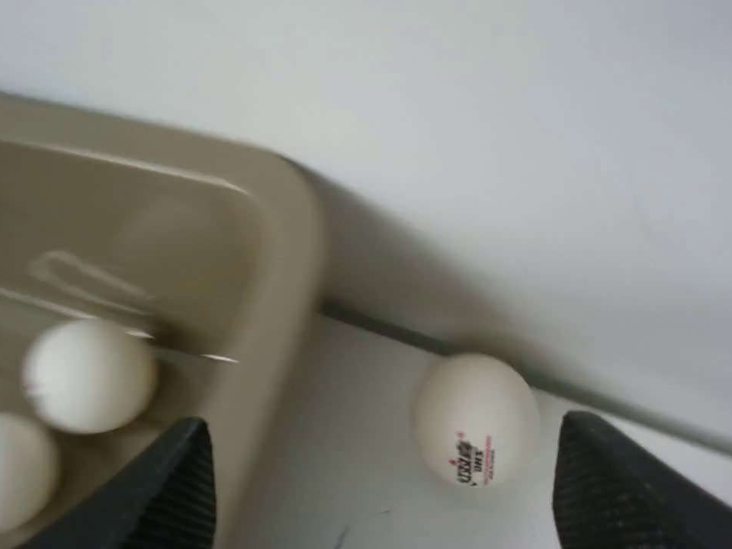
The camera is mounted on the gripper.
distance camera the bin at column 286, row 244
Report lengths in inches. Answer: 6.6
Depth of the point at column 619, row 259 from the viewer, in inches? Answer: 6.3
